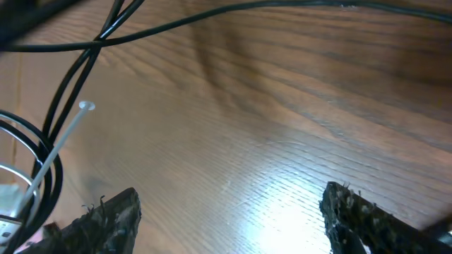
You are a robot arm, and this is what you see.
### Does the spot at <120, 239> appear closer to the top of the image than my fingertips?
no

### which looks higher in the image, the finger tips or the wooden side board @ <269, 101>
the wooden side board @ <269, 101>

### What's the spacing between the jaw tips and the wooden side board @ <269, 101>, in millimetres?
124

